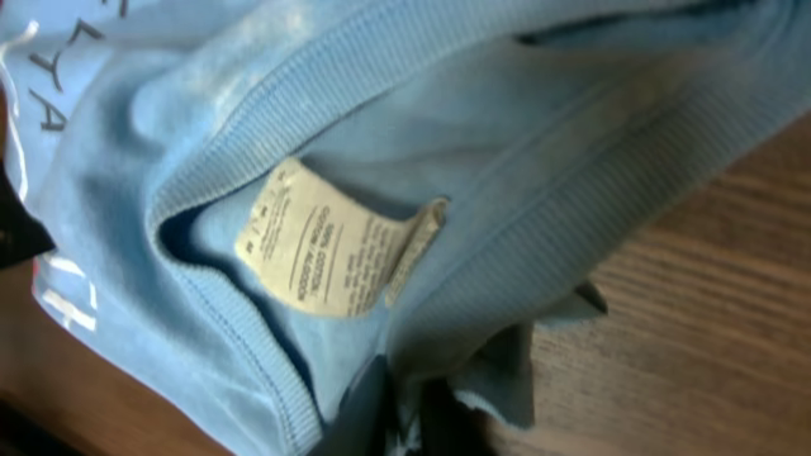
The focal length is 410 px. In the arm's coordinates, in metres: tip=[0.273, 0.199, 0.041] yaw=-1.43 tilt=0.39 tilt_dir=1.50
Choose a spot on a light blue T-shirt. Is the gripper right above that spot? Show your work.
Light blue T-shirt: pixel (553, 115)
Going straight down, the gripper lands at: (459, 281)
Gap right in the picture ~ 0.024 m
Gap up in the picture ~ 0.056 m
Picture right, in the arm's axes = (cos(yaw), sin(yaw)) = (cos(-1.43), sin(-1.43)) = (0.140, -0.990)
Picture up, in the arm's axes = (-sin(yaw), cos(yaw)) = (0.990, 0.140)
Move = gap right * picture right + gap up * picture up = 0.024 * (0.140, -0.990) + 0.056 * (0.990, 0.140) = (0.059, -0.016) m
New position = tip + move = (0.273, 0.199) + (0.059, -0.016) = (0.332, 0.183) m
Distance to move = sqrt(0.059**2 + (-0.016)**2) = 0.061 m
Lined up (within 0.02 m)? 0.061 >= 0.02, so no
